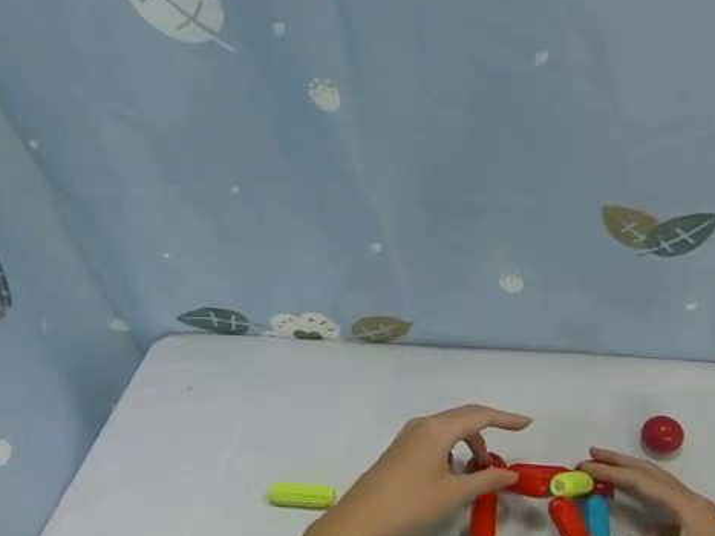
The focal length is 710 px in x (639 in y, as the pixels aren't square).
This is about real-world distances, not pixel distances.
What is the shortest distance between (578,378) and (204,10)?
462 millimetres

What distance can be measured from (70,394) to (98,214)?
180 millimetres

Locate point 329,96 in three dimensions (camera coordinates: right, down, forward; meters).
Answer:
(-0.019, -0.132, 0.500)

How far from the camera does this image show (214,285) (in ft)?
2.256

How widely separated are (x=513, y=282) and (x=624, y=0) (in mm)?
274

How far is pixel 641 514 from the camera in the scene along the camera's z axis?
0.532m

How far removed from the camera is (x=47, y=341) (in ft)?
2.102

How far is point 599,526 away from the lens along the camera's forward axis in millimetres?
506

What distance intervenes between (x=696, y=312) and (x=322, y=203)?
0.338 metres

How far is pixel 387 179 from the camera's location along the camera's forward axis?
539mm

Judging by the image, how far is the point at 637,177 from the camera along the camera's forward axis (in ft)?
1.602

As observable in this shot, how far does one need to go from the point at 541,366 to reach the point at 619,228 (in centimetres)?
20.2

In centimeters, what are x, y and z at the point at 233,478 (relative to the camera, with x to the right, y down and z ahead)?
(-10.2, 19.6, 60.9)

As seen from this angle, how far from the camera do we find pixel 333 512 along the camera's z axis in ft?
1.522

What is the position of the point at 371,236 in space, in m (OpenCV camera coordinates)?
(0.013, -0.029, 0.590)

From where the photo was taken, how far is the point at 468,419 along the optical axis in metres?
0.494

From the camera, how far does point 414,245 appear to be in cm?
58.8

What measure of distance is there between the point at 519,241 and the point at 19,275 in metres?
0.406
